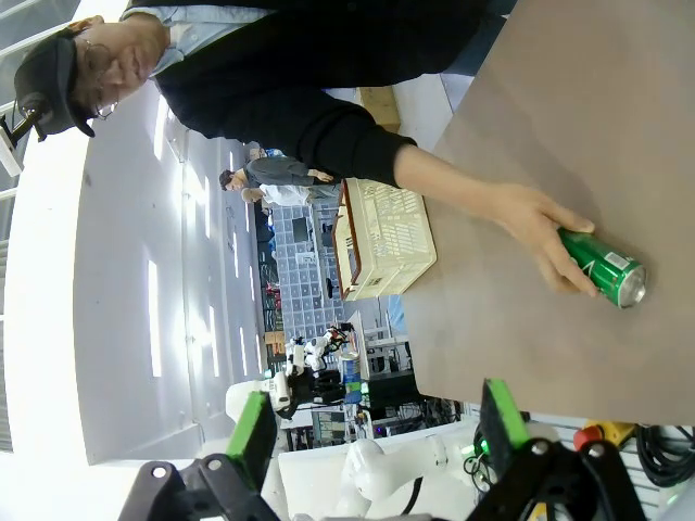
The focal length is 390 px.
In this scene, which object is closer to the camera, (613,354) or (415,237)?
(613,354)

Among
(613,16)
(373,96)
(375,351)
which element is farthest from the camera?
(373,96)

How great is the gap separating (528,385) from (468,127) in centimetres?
47.2

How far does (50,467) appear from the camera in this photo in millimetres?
1560

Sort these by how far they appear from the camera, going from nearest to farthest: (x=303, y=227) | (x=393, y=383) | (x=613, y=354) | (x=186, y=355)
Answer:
1. (x=613, y=354)
2. (x=393, y=383)
3. (x=186, y=355)
4. (x=303, y=227)

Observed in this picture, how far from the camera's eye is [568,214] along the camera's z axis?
0.396m

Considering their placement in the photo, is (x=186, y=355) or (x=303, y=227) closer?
(x=186, y=355)

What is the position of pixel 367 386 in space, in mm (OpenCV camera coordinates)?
(113, 869, 2828)

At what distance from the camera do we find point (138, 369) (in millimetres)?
2628

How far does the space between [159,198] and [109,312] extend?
165.7 cm

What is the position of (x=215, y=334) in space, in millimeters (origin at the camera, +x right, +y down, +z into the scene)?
(-1871, 893, 5125)

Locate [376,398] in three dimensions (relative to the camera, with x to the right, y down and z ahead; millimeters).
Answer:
(179, 966, 2832)

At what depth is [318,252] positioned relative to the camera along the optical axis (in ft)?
19.125

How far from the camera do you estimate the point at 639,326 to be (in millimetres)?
336

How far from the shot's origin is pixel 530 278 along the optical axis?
548 mm

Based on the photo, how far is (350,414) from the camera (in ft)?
10.009

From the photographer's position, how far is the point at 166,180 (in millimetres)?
3860

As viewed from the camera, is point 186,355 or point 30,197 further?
point 186,355

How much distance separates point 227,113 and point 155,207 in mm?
3280

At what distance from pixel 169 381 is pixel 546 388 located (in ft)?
11.378

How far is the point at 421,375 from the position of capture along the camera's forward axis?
1.178m

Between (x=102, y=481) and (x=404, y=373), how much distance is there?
2239mm

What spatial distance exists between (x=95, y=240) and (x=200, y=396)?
244.0cm
